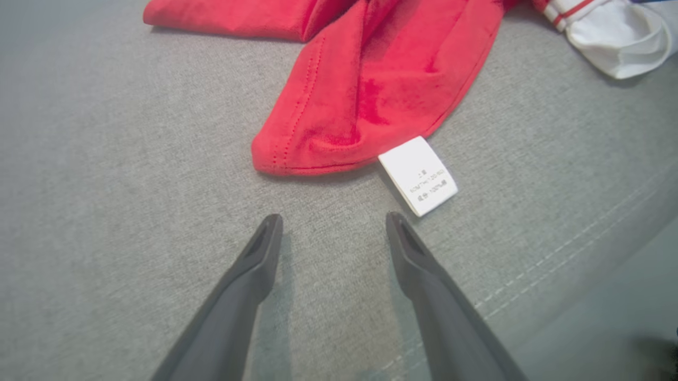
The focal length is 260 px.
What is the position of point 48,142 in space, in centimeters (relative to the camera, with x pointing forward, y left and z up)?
(14.0, 16.2, 2.4)

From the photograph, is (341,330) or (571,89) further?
(571,89)

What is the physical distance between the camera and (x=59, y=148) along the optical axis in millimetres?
136

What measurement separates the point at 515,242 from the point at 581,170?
2.18 inches

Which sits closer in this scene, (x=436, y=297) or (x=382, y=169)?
(x=436, y=297)

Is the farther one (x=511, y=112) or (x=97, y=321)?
(x=511, y=112)

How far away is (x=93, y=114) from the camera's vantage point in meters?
0.15

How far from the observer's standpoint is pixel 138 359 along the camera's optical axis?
9.1 centimetres

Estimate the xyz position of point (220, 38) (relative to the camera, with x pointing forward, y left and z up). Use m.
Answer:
(0.175, 0.079, 0.098)

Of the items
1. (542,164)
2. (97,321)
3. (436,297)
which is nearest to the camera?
(436,297)

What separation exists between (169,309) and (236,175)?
59mm

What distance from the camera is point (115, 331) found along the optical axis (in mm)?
94

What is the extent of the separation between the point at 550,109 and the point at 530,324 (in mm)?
109

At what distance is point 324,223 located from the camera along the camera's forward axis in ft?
0.36

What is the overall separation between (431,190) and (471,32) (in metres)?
0.10

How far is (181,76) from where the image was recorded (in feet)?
0.51

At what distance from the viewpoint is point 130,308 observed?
0.10m

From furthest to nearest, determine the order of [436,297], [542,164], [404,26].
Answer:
[404,26]
[542,164]
[436,297]

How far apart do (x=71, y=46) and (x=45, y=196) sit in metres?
0.15

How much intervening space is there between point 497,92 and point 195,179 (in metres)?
0.16

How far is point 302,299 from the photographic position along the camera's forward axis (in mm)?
100

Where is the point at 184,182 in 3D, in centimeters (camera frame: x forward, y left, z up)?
(12.0, 7.0, 0.0)

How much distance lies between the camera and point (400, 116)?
124mm
